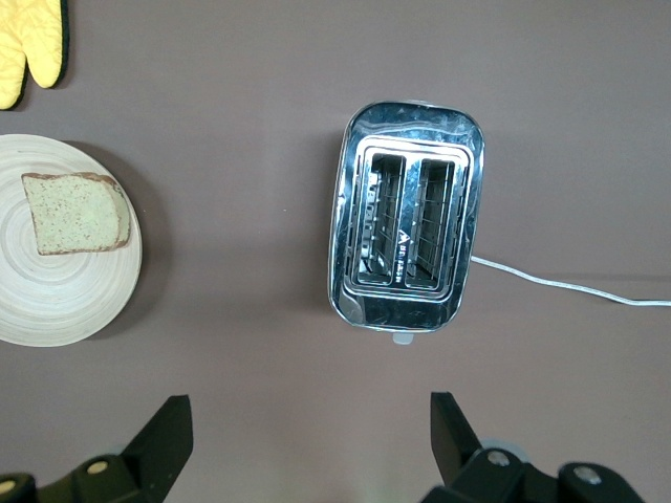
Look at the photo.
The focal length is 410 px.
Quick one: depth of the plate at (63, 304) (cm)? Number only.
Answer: 61
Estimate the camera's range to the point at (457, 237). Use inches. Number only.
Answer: 17
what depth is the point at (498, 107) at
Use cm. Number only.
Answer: 59
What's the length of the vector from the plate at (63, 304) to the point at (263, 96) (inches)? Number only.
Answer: 17
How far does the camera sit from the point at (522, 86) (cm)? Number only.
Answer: 59
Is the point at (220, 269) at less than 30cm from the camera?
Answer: no
